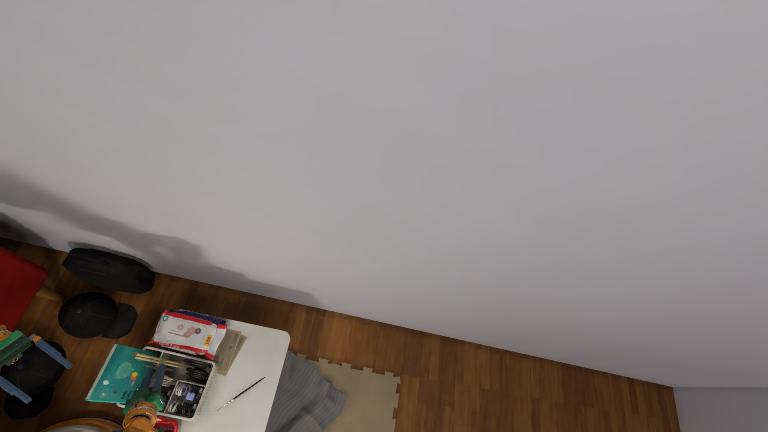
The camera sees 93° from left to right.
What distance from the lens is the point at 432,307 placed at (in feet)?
4.313

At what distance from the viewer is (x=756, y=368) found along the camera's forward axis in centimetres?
130.4

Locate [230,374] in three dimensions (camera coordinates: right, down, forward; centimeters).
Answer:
(-50.2, 51.8, 119.3)

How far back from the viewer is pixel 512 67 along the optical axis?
0.386 meters

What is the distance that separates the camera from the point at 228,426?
1.134 meters

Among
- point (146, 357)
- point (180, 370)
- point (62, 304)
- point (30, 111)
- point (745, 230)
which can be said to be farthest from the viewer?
point (62, 304)

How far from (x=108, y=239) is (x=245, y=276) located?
0.461 m

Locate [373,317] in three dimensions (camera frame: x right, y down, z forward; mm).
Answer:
(-47, 458, 1645)

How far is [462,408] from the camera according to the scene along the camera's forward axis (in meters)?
1.634

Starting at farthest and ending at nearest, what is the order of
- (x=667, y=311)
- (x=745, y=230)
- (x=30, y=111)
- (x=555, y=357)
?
(x=555, y=357), (x=667, y=311), (x=30, y=111), (x=745, y=230)

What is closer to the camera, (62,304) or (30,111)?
(30,111)

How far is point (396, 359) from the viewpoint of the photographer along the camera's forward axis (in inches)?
65.13

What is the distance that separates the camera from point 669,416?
1854mm

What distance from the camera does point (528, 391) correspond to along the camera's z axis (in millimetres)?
1737

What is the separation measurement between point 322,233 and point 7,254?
1034 millimetres

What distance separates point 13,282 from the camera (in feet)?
3.814

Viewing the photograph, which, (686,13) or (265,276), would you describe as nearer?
(686,13)

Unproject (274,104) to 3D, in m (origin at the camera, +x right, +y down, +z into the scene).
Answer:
(-0.150, -0.153, 0.500)

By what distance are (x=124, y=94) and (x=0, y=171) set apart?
2.096ft

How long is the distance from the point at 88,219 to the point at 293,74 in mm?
1017

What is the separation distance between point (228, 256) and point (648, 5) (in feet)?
3.860

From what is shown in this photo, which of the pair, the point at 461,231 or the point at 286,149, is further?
the point at 461,231

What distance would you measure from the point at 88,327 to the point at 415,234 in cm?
136.7
